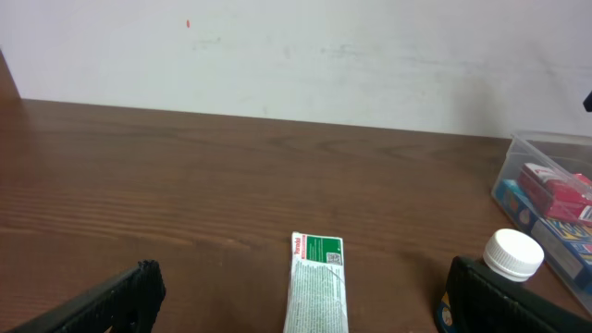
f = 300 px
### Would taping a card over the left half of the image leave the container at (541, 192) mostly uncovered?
Yes.

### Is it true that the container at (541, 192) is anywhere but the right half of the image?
No.

